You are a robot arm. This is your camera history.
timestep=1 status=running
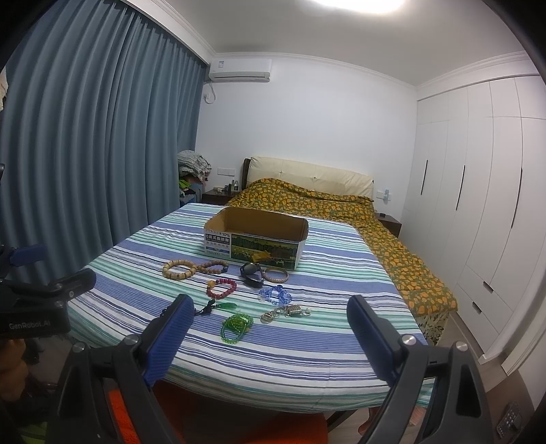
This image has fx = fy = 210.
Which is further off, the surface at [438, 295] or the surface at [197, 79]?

The surface at [197, 79]

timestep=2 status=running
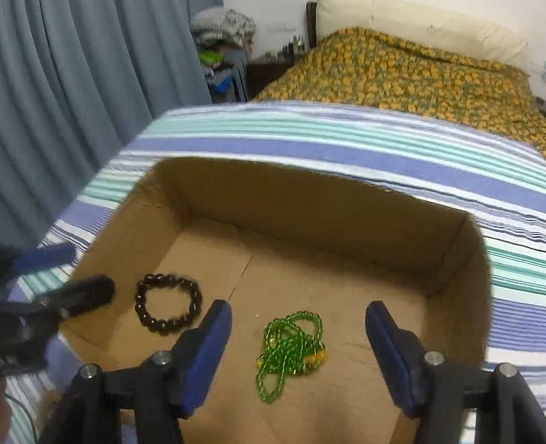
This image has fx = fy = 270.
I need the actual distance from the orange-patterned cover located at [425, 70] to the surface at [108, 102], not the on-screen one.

Approx. 74.3 inches

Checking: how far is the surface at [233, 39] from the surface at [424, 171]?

Approx. 83.8 inches

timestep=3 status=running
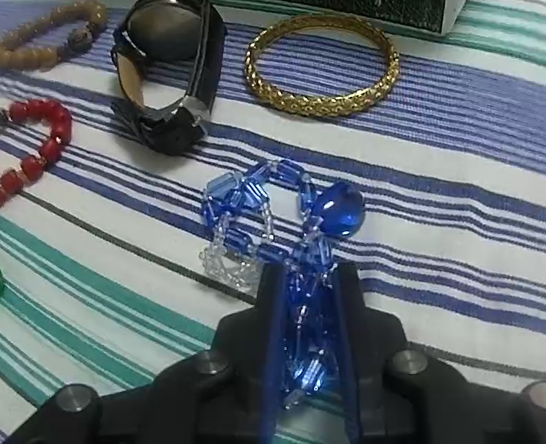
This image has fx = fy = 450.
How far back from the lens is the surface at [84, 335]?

Approx. 5.0 inches

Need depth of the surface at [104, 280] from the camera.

Approx. 5.4 inches

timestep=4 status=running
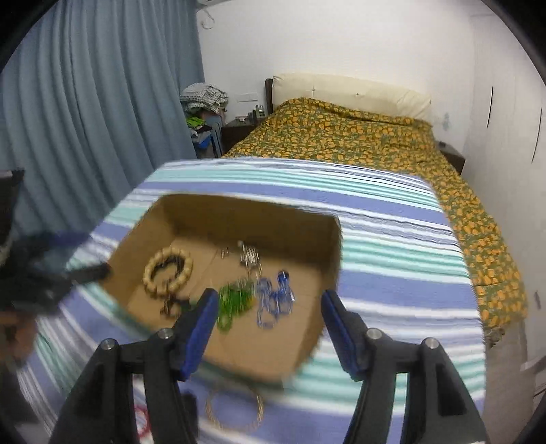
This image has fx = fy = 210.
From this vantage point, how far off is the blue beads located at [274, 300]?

Approx. 10.9 inches

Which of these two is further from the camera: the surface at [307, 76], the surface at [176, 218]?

The surface at [307, 76]

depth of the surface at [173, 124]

Approx. 58.3 inches

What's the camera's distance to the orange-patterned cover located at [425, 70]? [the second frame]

Approx. 51.6 inches

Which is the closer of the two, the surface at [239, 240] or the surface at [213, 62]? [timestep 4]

The surface at [239, 240]

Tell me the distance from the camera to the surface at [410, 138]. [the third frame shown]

Approx. 6.1 inches

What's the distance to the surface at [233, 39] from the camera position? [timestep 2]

Approx. 71.3 inches

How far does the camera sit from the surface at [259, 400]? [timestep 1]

Approx. 9.4 inches

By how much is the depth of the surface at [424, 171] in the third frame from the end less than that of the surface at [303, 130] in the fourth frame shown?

51.1 inches

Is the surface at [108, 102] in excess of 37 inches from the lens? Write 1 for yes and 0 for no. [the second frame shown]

1

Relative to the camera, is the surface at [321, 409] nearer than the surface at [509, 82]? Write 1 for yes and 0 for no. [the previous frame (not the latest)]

1

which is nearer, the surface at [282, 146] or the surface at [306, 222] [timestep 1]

The surface at [306, 222]

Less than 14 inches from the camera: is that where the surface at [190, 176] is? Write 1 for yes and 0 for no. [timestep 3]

1

